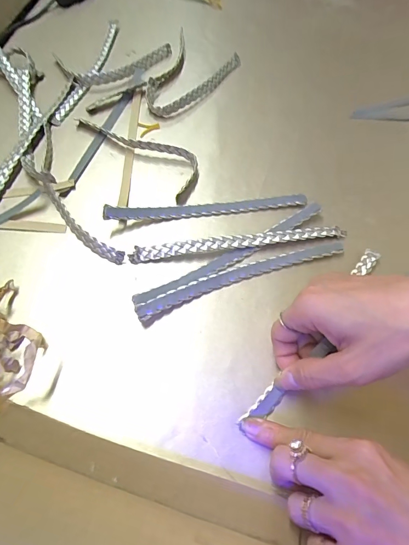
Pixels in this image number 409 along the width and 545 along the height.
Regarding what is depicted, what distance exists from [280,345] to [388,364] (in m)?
0.073

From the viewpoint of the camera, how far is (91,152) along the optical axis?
36.2 cm

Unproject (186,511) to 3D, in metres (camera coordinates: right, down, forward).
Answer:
(-0.011, 0.145, 0.216)

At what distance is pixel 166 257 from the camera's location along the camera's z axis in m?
0.303

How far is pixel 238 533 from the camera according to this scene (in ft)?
0.691

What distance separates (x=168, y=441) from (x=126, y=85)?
1.233ft

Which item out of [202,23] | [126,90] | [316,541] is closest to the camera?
[316,541]

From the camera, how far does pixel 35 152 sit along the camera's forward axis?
352 millimetres

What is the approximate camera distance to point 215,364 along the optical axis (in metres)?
0.269

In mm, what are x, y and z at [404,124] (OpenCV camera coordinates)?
(230, -170, 407)

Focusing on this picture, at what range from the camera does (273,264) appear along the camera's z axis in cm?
31.0

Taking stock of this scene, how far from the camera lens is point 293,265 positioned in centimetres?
31.2

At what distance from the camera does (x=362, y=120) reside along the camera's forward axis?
0.405 metres

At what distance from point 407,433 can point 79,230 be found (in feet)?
0.979

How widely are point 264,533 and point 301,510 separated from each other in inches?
1.27

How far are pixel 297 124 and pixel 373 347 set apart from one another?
0.293 m

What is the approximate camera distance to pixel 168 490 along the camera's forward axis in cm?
22.2

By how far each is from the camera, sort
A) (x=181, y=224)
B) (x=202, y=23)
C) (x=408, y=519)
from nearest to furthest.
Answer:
(x=408, y=519) < (x=181, y=224) < (x=202, y=23)

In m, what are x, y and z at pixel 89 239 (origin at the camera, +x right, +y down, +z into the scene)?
(-0.098, -0.028, 0.303)

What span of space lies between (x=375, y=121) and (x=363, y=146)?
4.3 cm

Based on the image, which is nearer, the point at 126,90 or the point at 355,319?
the point at 355,319

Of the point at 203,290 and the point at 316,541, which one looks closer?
the point at 316,541

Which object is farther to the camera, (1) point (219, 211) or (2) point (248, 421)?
(1) point (219, 211)
